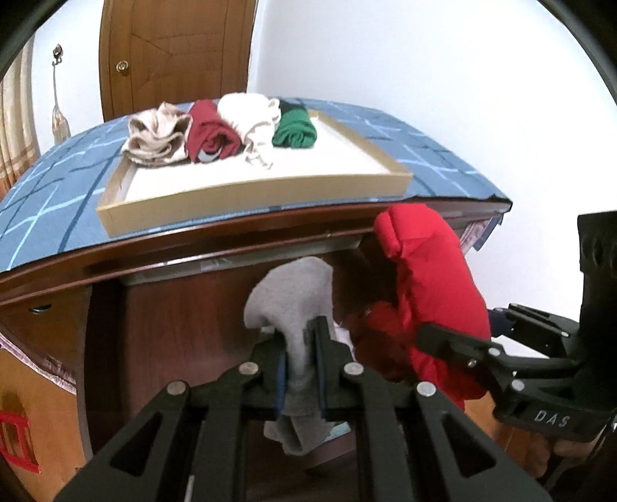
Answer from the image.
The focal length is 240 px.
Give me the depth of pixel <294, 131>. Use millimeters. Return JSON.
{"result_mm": 268}

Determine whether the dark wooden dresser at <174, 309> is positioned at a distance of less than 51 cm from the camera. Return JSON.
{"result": true}

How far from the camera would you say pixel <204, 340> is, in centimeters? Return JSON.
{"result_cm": 26.5}

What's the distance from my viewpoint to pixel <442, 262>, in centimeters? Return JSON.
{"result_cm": 13.2}

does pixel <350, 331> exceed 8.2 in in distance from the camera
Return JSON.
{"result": true}

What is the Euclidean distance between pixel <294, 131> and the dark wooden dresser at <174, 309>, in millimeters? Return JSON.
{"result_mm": 283}

